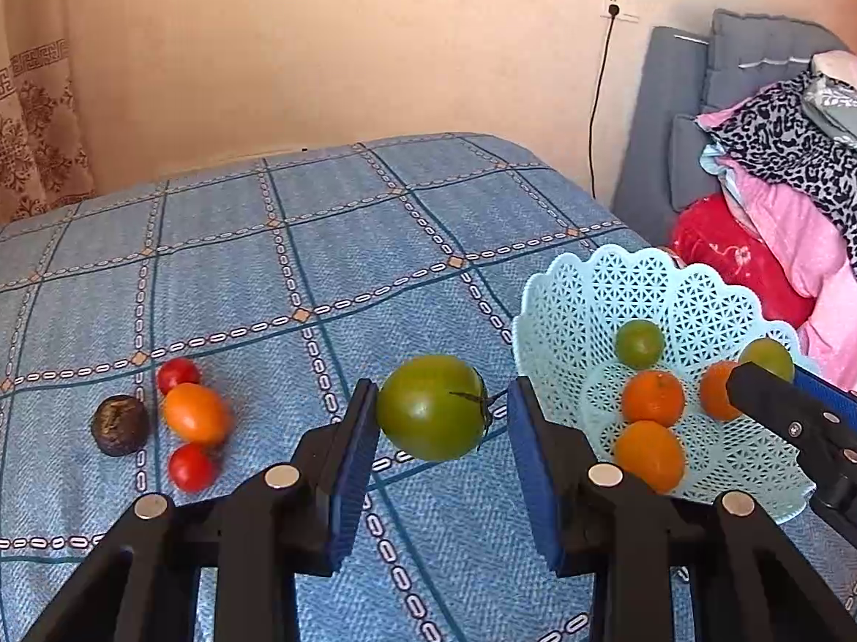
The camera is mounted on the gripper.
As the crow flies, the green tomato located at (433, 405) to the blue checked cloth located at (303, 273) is 26.1 cm.
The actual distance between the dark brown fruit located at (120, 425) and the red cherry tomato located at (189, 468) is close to 5.7 cm.
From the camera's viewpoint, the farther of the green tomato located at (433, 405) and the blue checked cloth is the blue checked cloth.
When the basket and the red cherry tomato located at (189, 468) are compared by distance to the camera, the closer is the red cherry tomato.
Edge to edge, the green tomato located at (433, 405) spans 2.9 cm.
